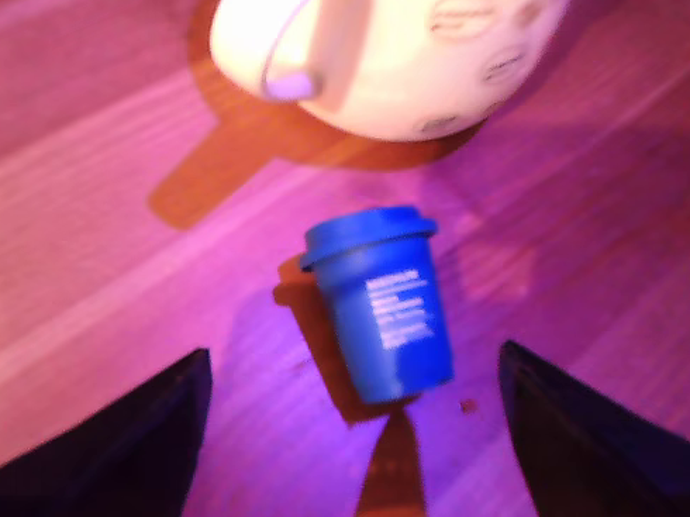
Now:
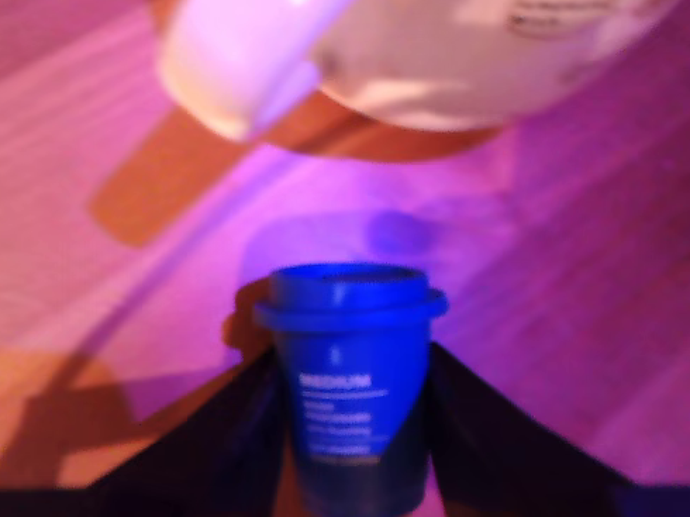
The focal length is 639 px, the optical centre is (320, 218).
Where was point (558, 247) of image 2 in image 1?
[511, 232]
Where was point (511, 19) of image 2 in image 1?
[431, 26]
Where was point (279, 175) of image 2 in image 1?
[286, 179]
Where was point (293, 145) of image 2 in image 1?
[295, 158]
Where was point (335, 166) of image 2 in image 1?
[330, 173]
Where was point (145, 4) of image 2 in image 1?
[187, 67]
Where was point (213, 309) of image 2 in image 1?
[240, 275]
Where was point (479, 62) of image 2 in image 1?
[418, 63]
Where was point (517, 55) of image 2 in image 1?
[443, 56]
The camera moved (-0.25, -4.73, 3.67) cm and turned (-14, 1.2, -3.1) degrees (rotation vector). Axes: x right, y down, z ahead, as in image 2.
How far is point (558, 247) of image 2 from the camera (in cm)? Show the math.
Match in image 1: (511, 232)
Lens distortion: small
Corrected for the turn = (511, 232) rotated by (14, -1.2, 3.1) degrees = (504, 84)
Disparity in y = 84 - 247 = -163 px
Pixels from centre = 84 - 218 = -134 px
Depth = (focal length * move down - pixels from centre * move ahead) / disparity = (639 * (-4.73) - (-134) * 3.67) / (-163) = (-3022.47 - (-491.78)) / (-163) = -2530.69 / (-163) = 15.5 cm
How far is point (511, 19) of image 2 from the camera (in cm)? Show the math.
Match in image 1: (431, 26)
Lens distortion: small
Corrected for the turn = (431, 26) rotated by (14, -1.2, 3.1) degrees = (445, -153)
Disparity in y = -153 - 19 = -172 px
Pixels from centre = -153 - 218 = -371 px
Depth = (focal length * move down - pixels from centre * move ahead) / disparity = (639 * (-4.73) - (-371) * 3.67) / (-172) = (-3022.47 - (-1361.57)) / (-172) = -1660.9 / (-172) = 9.7 cm
